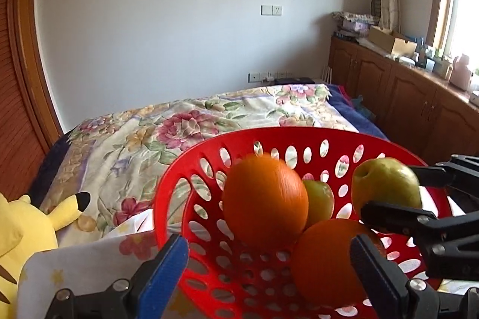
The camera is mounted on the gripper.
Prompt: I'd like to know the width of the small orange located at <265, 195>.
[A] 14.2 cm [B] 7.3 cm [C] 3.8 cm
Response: [B] 7.3 cm

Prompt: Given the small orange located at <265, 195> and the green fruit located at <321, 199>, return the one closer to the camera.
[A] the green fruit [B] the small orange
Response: [B] the small orange

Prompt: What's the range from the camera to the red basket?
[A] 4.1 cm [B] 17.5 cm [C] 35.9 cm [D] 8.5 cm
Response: [B] 17.5 cm

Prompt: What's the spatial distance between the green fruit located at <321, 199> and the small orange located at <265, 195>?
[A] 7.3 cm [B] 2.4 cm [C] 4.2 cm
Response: [A] 7.3 cm

